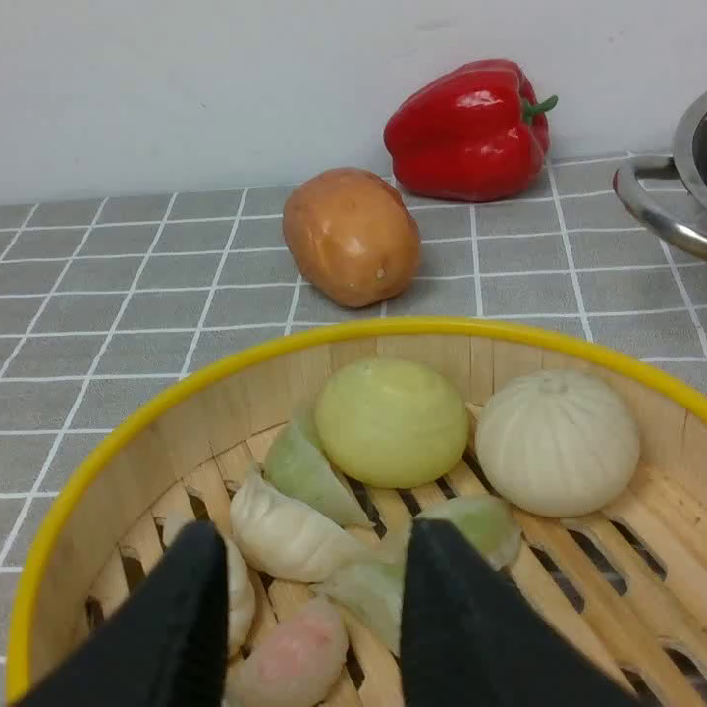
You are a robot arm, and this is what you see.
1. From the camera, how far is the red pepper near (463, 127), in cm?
47.7 centimeters.
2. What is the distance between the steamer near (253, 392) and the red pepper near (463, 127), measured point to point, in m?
About 0.218 meters.
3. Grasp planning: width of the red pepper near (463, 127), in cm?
My estimate is 8.6 centimeters.
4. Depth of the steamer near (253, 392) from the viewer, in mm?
Its depth is about 347 millimeters.
